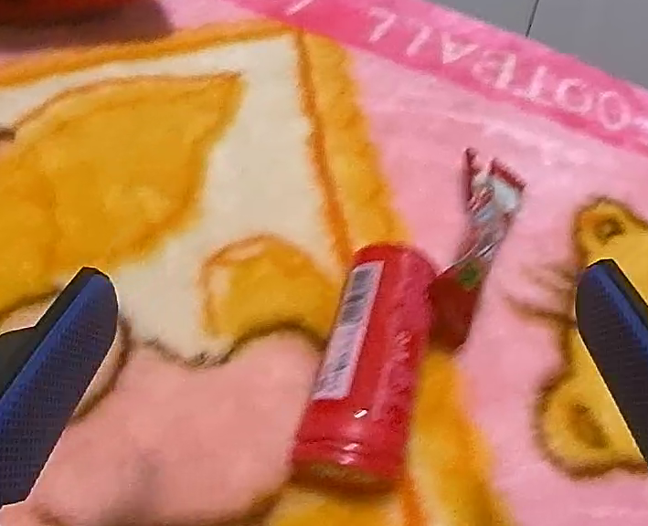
### What margin of depth does the surface at column 563, row 31 have over the surface at column 306, row 78?
about 447 mm

### The surface at column 449, row 423 and the surface at column 578, row 89: how much farther off is the second one?
about 157 mm

### need distance the surface at column 449, row 423 to the surface at column 306, row 78
about 217 mm

### Compute the depth of the surface at column 529, row 204 in camera coordinates.
about 270 mm

### Which object has the greater depth, the surface at column 165, row 224 or the surface at column 444, row 94?
the surface at column 444, row 94

### Measure the surface at column 578, row 89 to the surface at column 563, row 31, straight line.
about 519 mm

